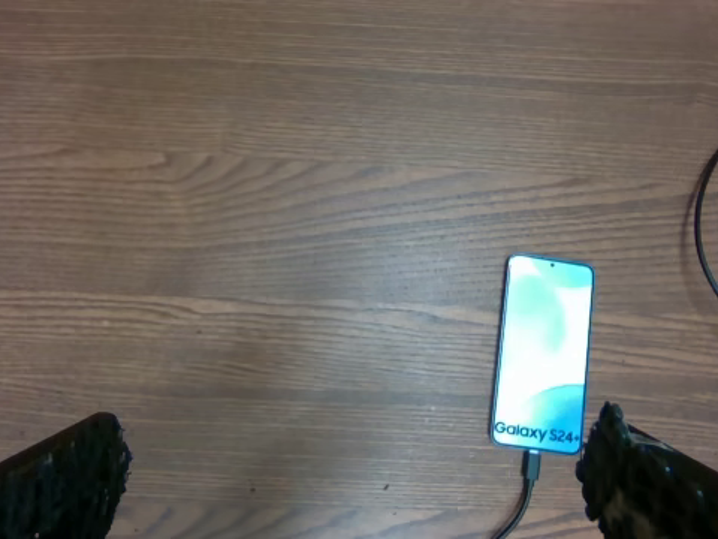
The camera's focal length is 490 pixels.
Must the end effector translate rightward to align with the phone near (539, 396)? Answer: yes
After a 400 millimeters push forward along its pointing axis, is the end effector still shy of the phone? Answer: no
